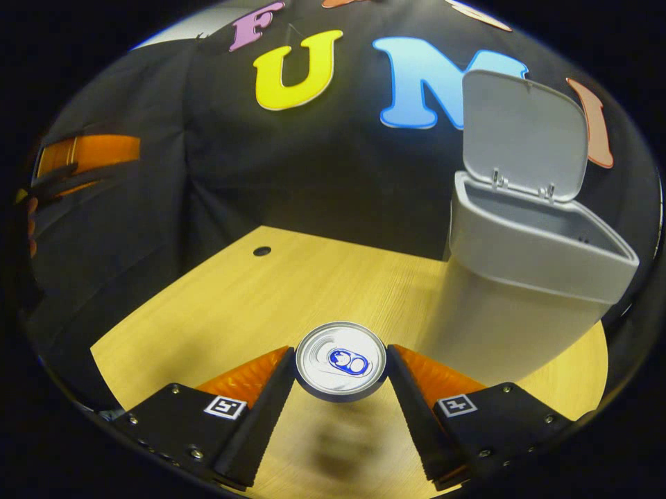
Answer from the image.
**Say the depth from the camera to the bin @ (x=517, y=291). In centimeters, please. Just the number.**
11.9

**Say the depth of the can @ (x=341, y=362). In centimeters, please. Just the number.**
11.9

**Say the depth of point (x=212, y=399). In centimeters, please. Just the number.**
6.1

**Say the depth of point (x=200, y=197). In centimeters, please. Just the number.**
70.4

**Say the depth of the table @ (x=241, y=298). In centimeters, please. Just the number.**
45.1

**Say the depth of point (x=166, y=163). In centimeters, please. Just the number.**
55.8

